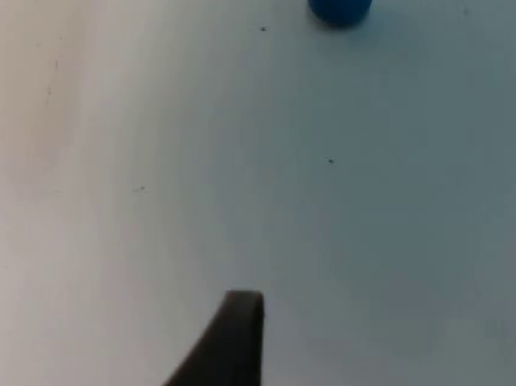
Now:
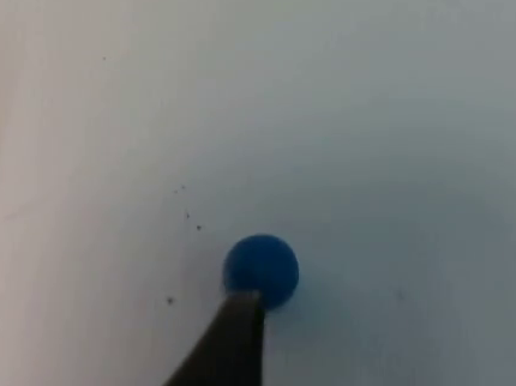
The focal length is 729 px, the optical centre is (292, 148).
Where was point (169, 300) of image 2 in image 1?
[262, 29]
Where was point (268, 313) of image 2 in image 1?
[346, 29]
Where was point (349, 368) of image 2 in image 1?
[420, 66]
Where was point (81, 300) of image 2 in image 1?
[187, 34]
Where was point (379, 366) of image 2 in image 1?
[447, 62]
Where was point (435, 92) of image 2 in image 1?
out of view
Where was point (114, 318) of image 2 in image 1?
[215, 45]
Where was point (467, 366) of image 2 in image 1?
out of view
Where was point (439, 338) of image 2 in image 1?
[502, 39]
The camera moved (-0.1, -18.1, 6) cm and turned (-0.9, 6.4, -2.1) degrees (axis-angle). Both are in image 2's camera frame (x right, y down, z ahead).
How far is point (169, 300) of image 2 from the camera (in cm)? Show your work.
Same point in image 1: (262, 29)
Lens distortion: small
Without the rotation = (262, 29) rotated by (0.9, -6.4, 2.1) degrees = (184, 13)
Shift in y = 13 - 300 = -287 px
Pixels from centre = 13 - 148 = -135 px
Depth = (focal length * move down - pixels from centre * move ahead) / shift = (729 * (-18.1) - (-135) * 6) / (-287) = (-13194.9 - (-810)) / (-287) = -12384.9 / (-287) = 43.2 cm
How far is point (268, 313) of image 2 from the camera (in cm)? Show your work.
Same point in image 1: (346, 29)
Lens distortion: small
Without the rotation = (346, 29) rotated by (0.9, -6.4, 2.1) degrees = (269, 18)
Shift in y = 18 - 313 = -295 px
Pixels from centre = 18 - 148 = -130 px
Depth = (focal length * move down - pixels from centre * move ahead) / shift = (729 * (-18.1) - (-130) * 6) / (-295) = (-13194.9 - (-780)) / (-295) = -12414.9 / (-295) = 42.1 cm
